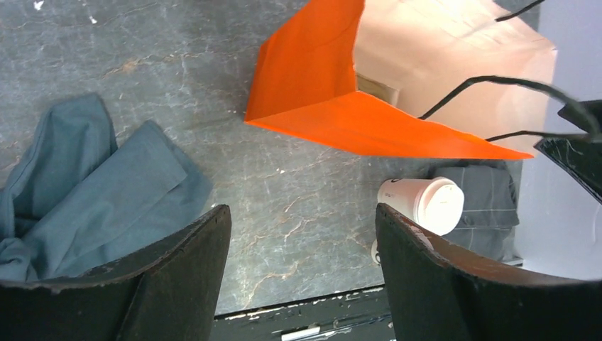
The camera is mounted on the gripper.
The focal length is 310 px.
- how far sideways is the bag at pixel x=395, y=51 from the tool tip
- 4.3 inches to the right.
- Give the horizontal offset in the image from the fingertips to the white-lidded cream paper cup at pixel x=425, y=199.
- 7.0 inches to the right.
- How far ahead of your fingertips is the white-lidded cream paper cup at pixel x=425, y=199, counting only the way the gripper faces?
- 6.7 inches.
- I'd like the distance from the camera to the bag at pixel x=395, y=51.
- 14.2 inches.
